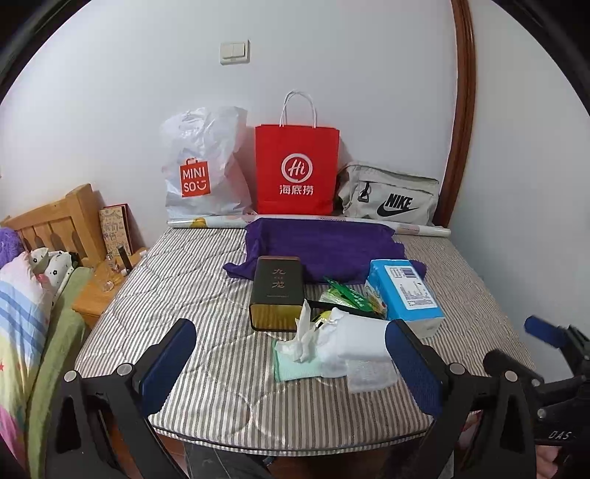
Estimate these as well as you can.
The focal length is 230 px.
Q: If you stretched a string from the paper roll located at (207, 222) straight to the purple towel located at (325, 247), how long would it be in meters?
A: It comes to 0.326m.
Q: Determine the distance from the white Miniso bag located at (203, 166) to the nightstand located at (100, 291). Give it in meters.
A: Somewhere around 0.597m.
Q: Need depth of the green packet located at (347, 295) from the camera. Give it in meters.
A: It's 0.360m away.
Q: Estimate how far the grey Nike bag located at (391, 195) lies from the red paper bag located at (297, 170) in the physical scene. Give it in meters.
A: Best guess: 0.288m.
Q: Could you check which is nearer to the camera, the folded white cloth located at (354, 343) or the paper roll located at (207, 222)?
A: the folded white cloth
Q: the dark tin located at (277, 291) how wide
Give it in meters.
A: It measures about 0.078m.
